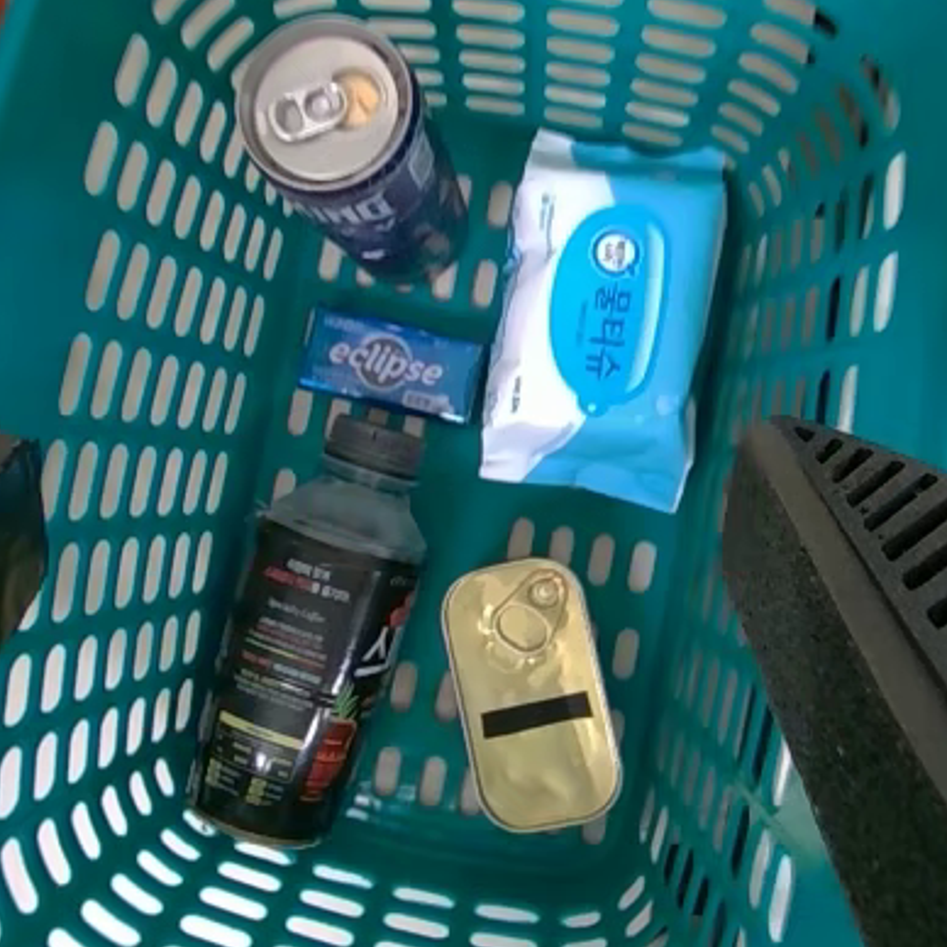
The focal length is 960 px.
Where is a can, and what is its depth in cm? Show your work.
Pixel: (333, 113)
Endpoints: (279, 191), (425, 118)
Apparent span = sqrt((425 - 279)^2 + (191 - 118)^2) = 163 px
Physical span: about 4.9 cm
Distance = focal length * physical span / apparent span = 960 * 4.9 / 163 = 28.9 cm
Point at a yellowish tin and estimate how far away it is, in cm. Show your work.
Pixel: (516, 621)
Endpoints: (503, 564), (559, 826)
Apparent span = sqrt((559 - 503)^2 + (826 - 564)^2) = 268 px
Physical span: about 10.0 cm
Distance = focal length * physical span / apparent span = 960 * 10.0 / 268 = 35.8 cm
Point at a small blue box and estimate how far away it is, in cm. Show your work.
Pixel: (360, 357)
Endpoints: (306, 345), (477, 384)
Apparent span = sqrt((477 - 306)^2 + (384 - 345)^2) = 175 px
Physical span: about 7.6 cm
Distance = focal length * physical span / apparent span = 960 * 7.6 / 175 = 41.7 cm
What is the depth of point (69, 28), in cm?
26.2
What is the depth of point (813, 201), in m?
0.327
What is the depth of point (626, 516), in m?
0.415
